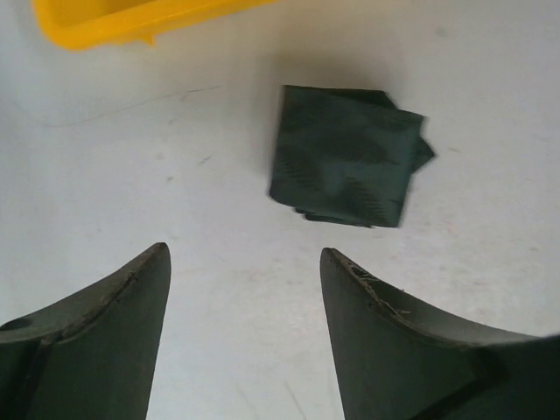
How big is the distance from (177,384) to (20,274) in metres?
0.16

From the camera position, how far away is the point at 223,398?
12.26 inches

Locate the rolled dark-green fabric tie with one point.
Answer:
(346, 157)

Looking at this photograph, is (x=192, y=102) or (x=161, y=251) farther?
(x=192, y=102)

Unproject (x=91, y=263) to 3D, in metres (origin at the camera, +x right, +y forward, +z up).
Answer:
(-0.155, 0.296, -0.044)

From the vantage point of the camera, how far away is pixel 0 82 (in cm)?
27.4

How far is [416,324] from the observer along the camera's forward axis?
0.253 feet

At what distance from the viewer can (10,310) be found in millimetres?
308

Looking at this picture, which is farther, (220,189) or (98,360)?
(220,189)

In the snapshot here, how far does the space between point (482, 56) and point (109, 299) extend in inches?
10.59

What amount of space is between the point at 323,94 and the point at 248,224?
0.11 metres

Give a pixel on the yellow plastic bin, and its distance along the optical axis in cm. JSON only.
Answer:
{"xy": [128, 22], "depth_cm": 20.3}

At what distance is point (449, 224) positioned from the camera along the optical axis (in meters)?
0.28

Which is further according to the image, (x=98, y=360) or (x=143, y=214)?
(x=143, y=214)

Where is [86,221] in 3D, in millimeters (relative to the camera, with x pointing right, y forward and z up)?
(-156, 290, -10)

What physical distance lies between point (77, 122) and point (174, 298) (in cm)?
15.7

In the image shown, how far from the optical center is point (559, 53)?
9.95 inches

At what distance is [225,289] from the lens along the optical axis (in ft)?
0.96

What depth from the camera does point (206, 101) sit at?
0.27 meters
